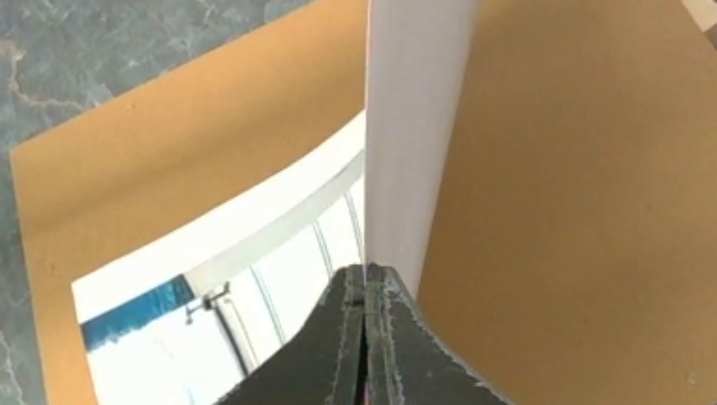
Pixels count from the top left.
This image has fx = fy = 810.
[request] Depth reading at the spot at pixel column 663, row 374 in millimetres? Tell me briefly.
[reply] The camera is 366 mm from the spot at pixel column 663, row 374.
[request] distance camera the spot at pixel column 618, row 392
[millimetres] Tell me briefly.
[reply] About 369 mm from the camera.
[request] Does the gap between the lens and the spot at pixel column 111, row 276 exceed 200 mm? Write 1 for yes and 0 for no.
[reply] 1
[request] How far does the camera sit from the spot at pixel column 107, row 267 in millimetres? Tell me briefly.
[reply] The spot at pixel column 107, row 267 sits about 477 mm away.
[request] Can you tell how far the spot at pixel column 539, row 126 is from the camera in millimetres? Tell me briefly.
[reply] 428 mm.
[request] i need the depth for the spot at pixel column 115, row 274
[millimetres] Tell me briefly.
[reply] Close to 475 mm.
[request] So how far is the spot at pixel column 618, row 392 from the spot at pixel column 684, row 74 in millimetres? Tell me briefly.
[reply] About 168 mm.
